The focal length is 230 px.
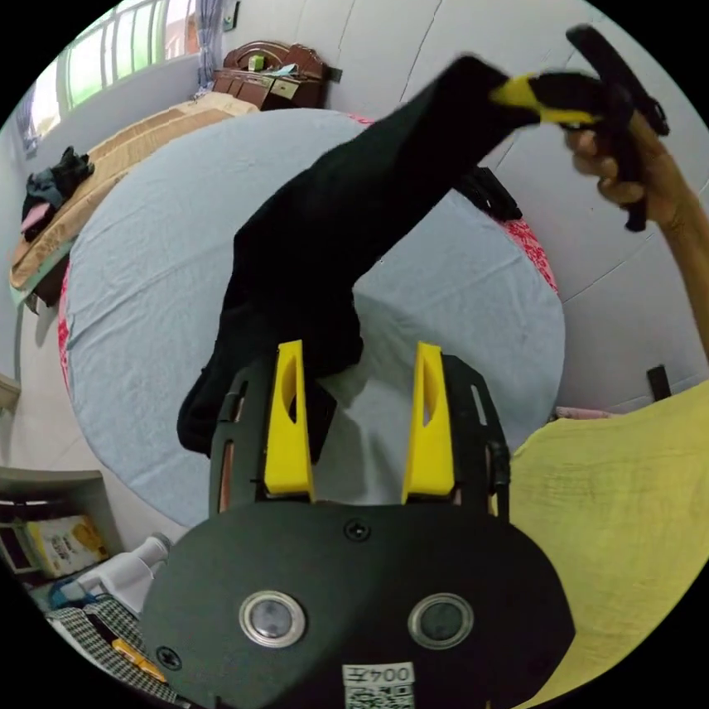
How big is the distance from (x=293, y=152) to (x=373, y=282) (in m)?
0.553

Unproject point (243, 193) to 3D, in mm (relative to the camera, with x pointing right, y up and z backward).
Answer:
(-274, 392, -455)

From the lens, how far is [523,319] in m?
0.498

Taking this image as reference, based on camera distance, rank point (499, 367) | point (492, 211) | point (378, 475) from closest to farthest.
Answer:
1. point (378, 475)
2. point (499, 367)
3. point (492, 211)

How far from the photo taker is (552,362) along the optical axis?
1.566ft

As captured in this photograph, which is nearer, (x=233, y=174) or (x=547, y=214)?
(x=233, y=174)

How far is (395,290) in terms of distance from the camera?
0.437 metres

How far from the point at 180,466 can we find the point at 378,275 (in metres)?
0.473

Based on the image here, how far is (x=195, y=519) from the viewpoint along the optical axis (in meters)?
0.244

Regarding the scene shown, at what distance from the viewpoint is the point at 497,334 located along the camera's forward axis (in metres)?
0.458

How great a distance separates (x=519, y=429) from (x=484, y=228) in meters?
0.588

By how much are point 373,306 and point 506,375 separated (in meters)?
0.314

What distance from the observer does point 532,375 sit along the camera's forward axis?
0.446 m

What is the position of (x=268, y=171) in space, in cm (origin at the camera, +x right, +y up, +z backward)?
(-24.0, 50.2, -50.0)

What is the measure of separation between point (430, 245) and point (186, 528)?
2.384 feet

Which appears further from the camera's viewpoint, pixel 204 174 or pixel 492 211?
pixel 492 211

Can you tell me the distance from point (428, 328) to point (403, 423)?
0.597 ft

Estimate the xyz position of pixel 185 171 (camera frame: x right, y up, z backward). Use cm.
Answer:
(-51.0, 54.2, -45.5)

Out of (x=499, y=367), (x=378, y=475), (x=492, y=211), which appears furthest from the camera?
(x=492, y=211)

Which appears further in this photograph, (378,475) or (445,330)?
(445,330)

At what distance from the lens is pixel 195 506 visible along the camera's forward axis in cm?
25.2

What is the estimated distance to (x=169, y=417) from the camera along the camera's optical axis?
28.5 centimetres

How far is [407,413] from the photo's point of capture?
0.361 m
